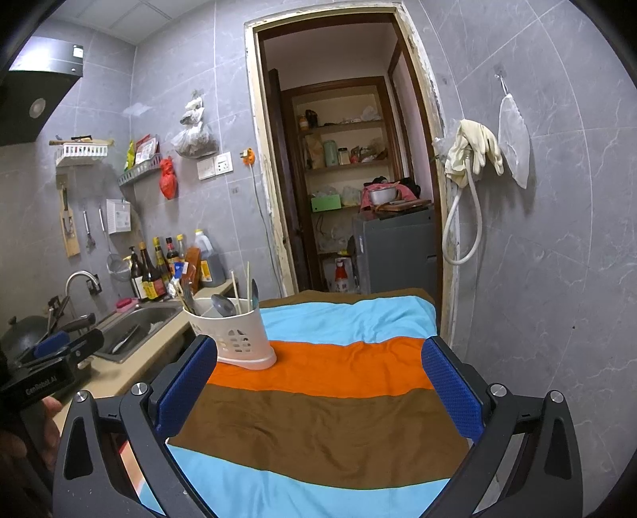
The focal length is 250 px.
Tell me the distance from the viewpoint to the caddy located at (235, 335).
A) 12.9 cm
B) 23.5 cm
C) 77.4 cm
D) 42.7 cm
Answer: D
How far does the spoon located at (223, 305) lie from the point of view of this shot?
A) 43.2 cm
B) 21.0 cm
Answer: A
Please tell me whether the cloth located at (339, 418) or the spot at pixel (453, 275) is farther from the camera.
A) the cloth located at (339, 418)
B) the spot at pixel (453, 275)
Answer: B
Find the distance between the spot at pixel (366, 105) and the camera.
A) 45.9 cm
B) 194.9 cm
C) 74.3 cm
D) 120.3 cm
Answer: B
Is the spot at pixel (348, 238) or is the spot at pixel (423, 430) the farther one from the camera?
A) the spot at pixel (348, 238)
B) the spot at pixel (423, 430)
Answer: A
